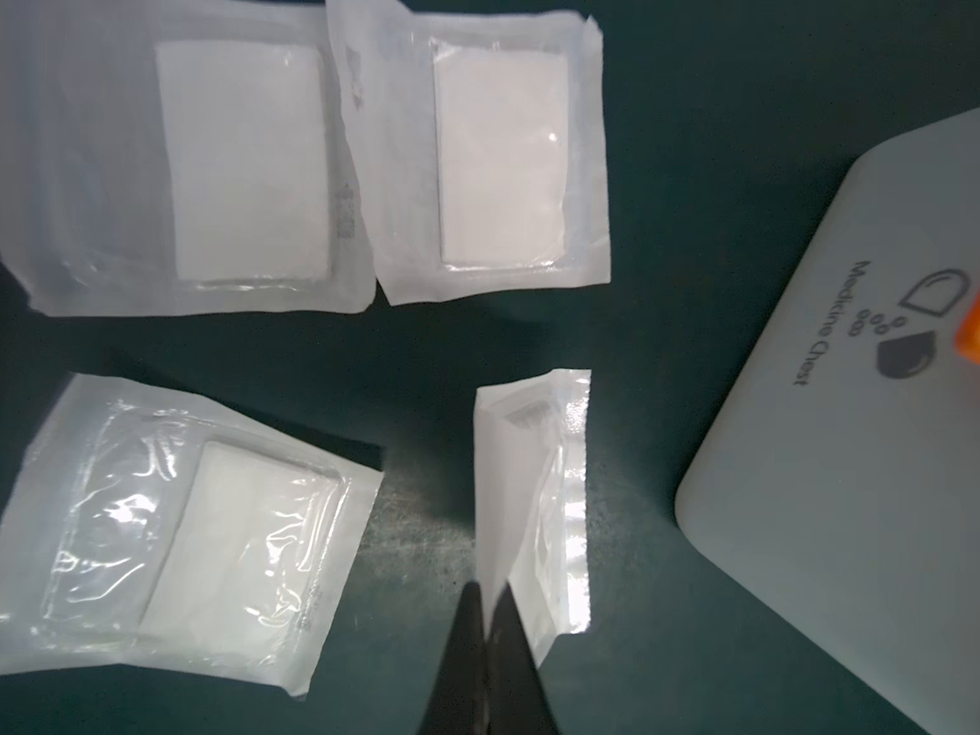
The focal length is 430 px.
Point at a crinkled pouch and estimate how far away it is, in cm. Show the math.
Pixel: (161, 525)
Endpoints: (132, 665), (225, 406)
Size in pixels = √((225 − 132)² + (665 − 406)²) = 275 px
True size ≈ 9.5 cm
Distance = focal length × true size / size in pixels = 430 × 9.5 / 275 = 14.9 cm
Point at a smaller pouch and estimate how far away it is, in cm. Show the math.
Pixel: (494, 167)
Endpoints: (351, 152), (604, 143)
Size in pixels = √((604 − 351)² + (152 − 143)²) = 253 px
True size ≈ 10.0 cm
Distance = focal length × true size / size in pixels = 430 × 10.0 / 253 = 17.0 cm
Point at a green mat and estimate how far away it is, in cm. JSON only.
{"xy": [673, 199], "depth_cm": 19.1}
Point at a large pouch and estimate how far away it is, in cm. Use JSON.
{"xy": [174, 167], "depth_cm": 14.2}
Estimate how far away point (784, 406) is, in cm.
17.7
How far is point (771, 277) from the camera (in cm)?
20.9
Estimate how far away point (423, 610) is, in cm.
18.4
